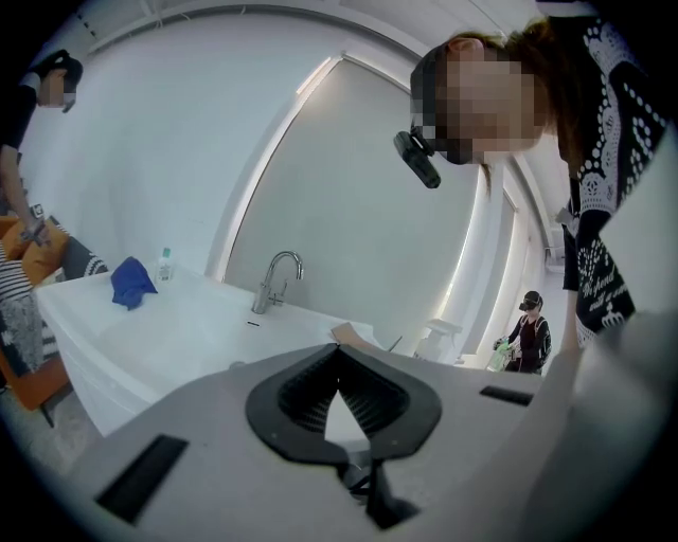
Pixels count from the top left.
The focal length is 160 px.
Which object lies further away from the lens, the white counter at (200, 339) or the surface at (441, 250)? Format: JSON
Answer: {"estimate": "surface at (441, 250)"}
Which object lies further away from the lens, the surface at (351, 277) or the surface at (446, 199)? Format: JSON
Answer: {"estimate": "surface at (446, 199)"}
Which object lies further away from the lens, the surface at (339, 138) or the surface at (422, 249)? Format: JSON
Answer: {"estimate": "surface at (422, 249)"}
